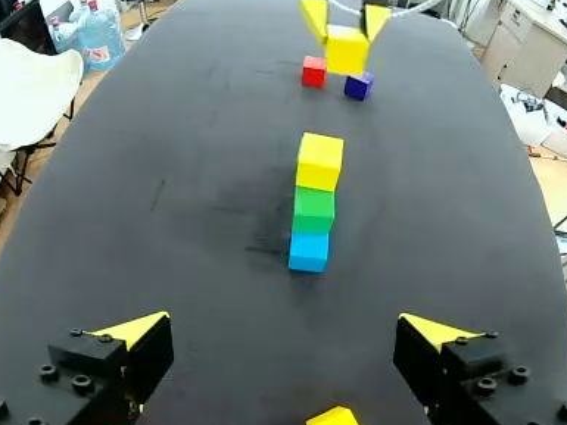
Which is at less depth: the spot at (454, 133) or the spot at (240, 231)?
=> The spot at (240, 231).
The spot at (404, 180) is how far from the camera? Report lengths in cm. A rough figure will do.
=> 33 cm.
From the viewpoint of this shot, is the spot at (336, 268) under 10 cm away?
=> No.
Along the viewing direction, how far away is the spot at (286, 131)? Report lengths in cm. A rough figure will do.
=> 36 cm.
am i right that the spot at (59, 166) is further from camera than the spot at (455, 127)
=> No.
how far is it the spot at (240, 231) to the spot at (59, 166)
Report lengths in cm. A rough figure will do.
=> 25 cm.
